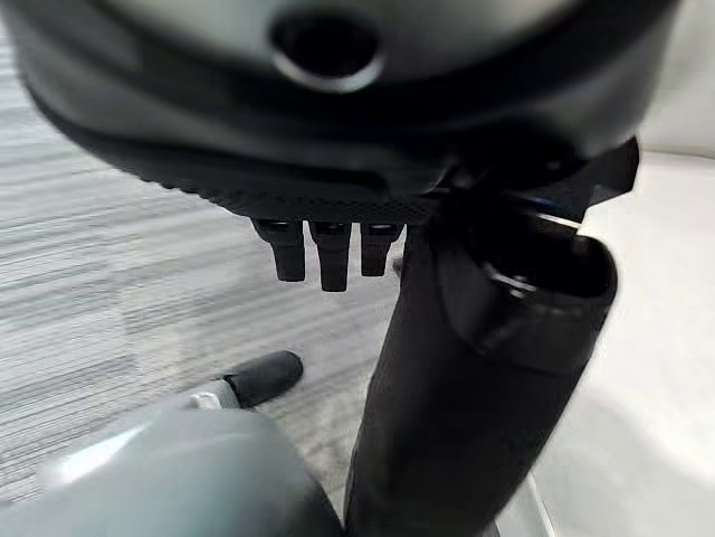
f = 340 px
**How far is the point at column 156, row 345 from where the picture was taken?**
0.539 m.

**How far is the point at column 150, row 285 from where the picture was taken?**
0.557 m.

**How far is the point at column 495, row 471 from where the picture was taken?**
0.084 m.

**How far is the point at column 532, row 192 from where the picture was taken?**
0.069 m.

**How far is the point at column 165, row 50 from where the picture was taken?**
0.045 m.

